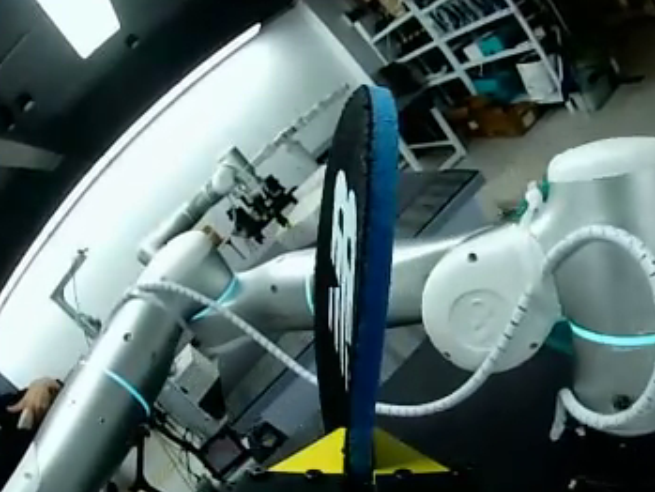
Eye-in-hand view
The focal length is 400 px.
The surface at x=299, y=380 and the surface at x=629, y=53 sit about 4.43 m from each other.
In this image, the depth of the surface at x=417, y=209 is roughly 1.50 m.
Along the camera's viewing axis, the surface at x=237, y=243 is 4.41 m out.
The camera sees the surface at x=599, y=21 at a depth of 3.50 m.
